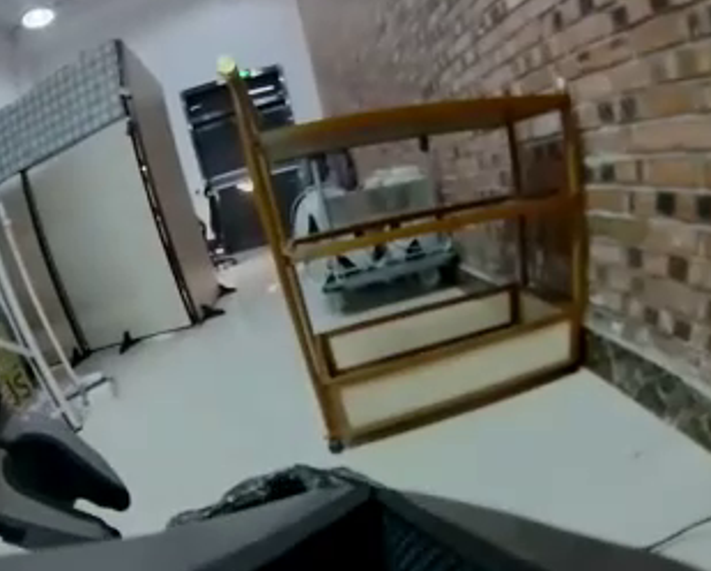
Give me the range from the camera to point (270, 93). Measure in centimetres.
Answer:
469.1 centimetres
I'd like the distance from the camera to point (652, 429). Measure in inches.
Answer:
21.2 inches
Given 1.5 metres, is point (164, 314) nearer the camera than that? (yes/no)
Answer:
no
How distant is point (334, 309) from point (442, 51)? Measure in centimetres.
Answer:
124.5 centimetres
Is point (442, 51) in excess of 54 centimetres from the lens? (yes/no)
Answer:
yes
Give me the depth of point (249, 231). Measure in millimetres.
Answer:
5200 millimetres
